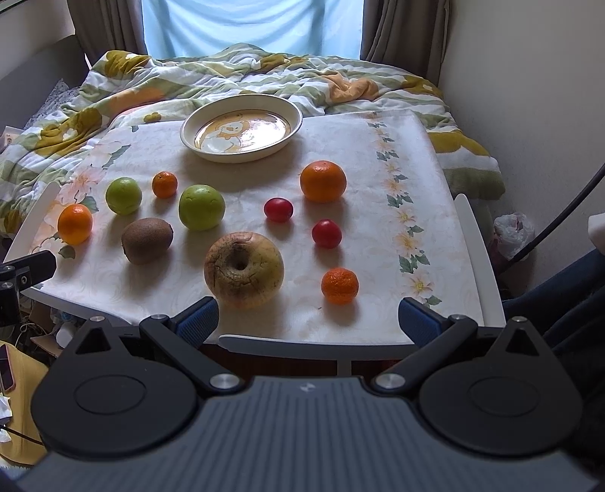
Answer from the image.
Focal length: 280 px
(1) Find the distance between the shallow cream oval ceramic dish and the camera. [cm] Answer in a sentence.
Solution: The estimated depth of the shallow cream oval ceramic dish from the camera is 44.8 centimeters.
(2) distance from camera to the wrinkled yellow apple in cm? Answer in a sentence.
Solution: In this image, the depth of the wrinkled yellow apple is roughly 23.6 centimeters.
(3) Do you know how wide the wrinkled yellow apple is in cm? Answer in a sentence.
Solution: The span of the wrinkled yellow apple from edge to edge is 6.9 centimeters.
